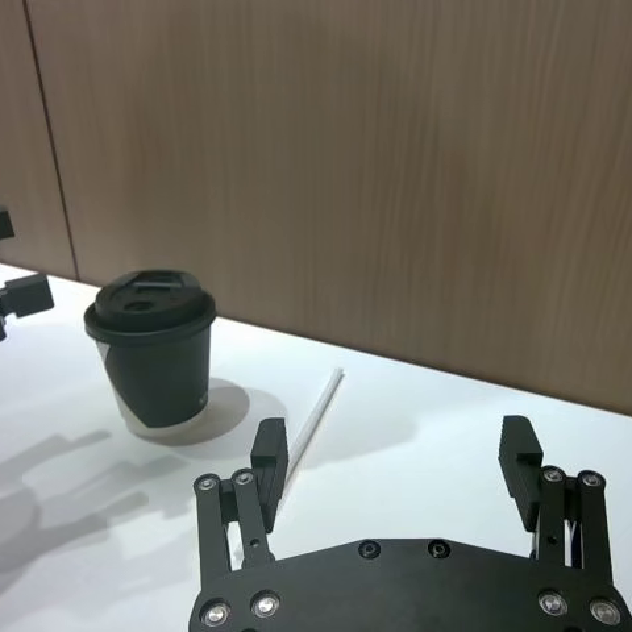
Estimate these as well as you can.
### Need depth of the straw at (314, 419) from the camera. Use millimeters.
The camera is 417mm from the straw at (314, 419).

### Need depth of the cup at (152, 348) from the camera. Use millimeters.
The camera is 345mm from the cup at (152, 348).

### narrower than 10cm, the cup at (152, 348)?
yes

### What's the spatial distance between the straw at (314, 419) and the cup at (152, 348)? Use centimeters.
Close to 13.9cm.

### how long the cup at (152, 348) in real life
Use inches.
Probably 4.7in.

